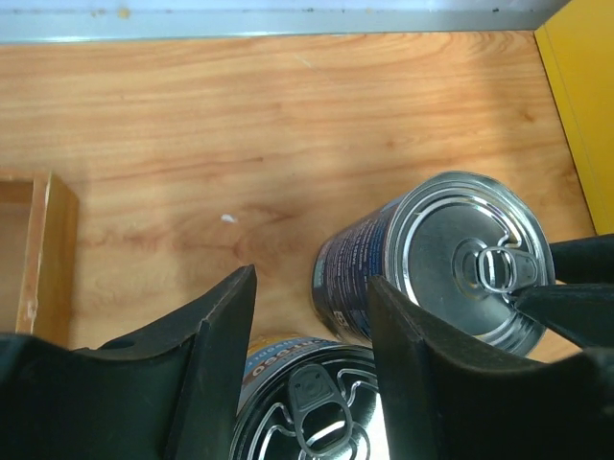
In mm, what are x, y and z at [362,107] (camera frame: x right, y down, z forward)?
(38, -98, 290)

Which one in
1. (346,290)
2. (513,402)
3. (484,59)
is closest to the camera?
(513,402)

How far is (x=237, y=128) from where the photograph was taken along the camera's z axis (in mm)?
258

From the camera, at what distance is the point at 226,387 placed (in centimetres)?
10.1

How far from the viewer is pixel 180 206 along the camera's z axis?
0.236 metres

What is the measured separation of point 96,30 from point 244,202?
0.164 m

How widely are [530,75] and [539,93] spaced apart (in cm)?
2.0

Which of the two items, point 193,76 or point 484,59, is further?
point 484,59

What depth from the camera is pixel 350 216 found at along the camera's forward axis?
0.269 metres

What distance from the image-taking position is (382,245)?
0.489 ft

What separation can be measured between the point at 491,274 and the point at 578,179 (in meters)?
0.259

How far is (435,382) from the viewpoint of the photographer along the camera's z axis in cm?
6.7

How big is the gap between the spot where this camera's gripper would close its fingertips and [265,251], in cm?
10.1

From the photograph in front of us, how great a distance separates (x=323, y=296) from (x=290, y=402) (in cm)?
10.1

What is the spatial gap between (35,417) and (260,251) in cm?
20.9

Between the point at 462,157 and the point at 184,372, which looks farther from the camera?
the point at 462,157

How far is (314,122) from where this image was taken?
0.276 meters

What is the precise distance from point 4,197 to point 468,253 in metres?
0.235

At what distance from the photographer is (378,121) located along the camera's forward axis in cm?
29.2

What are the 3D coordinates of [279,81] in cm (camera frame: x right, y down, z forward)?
(-2.4, -11.1, 27.4)

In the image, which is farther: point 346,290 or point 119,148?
point 119,148

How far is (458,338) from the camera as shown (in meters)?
0.085

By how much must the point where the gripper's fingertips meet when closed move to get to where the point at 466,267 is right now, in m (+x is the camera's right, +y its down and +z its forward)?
(0.066, -0.004, 0.009)

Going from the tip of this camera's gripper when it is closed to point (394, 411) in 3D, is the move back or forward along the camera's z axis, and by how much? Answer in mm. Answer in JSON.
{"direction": "back", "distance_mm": 53}

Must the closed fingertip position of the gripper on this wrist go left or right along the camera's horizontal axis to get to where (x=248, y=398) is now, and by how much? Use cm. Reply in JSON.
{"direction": "left", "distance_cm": 2.1}

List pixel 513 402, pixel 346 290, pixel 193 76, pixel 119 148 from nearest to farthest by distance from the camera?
pixel 513 402, pixel 346 290, pixel 119 148, pixel 193 76

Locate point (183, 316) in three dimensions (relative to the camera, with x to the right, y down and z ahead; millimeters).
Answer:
(-33, 21, 94)
